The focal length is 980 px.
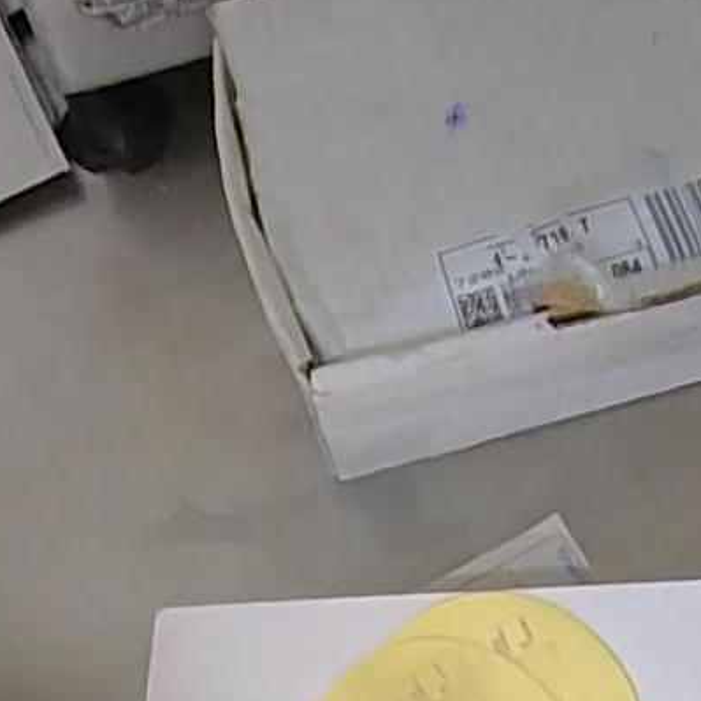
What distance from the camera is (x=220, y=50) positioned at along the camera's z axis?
0.31 m

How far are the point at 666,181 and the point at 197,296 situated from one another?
183 millimetres

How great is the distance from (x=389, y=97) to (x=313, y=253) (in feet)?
0.20

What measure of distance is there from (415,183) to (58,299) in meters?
0.17

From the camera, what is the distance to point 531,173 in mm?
287

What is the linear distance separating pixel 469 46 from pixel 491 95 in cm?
1.9

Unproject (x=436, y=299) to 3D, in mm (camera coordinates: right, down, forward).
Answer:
(25, -15, 283)

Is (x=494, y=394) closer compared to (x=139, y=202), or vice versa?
(x=494, y=394)

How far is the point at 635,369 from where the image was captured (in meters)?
0.32

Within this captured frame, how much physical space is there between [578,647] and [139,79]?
0.26m

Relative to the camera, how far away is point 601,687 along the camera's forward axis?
0.29 m

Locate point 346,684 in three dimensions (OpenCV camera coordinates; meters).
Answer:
(-0.001, 0.101, 0.305)

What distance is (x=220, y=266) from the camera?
1.258 feet

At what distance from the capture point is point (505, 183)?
287mm

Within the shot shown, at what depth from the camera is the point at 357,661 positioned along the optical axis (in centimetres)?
30.7

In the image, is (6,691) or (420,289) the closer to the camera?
(420,289)

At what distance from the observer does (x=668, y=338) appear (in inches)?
11.40

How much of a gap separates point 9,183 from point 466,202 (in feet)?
0.66

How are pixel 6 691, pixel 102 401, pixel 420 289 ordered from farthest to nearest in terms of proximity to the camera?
pixel 102 401, pixel 6 691, pixel 420 289

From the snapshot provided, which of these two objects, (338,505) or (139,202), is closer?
(338,505)

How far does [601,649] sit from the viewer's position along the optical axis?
297 mm

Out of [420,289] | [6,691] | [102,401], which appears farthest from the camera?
[102,401]

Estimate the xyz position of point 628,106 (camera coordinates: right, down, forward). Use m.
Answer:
(0.085, -0.075, 0.291)
